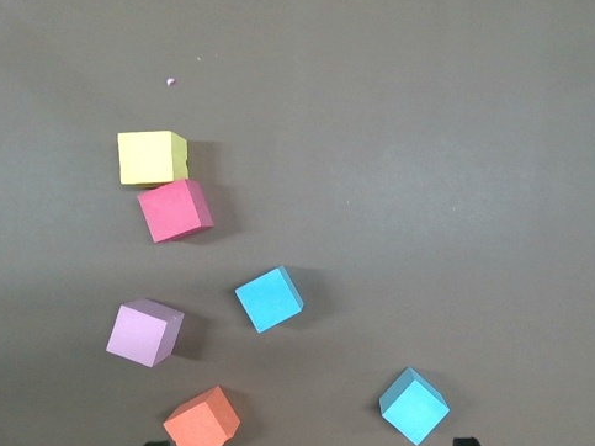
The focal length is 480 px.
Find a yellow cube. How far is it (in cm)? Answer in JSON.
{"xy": [152, 158], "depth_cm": 55.6}
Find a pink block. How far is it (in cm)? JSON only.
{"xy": [174, 207], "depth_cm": 55.9}
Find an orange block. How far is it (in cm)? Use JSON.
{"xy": [203, 423], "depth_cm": 57.6}
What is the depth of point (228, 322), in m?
0.631
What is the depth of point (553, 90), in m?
0.604
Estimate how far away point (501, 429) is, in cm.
64.3
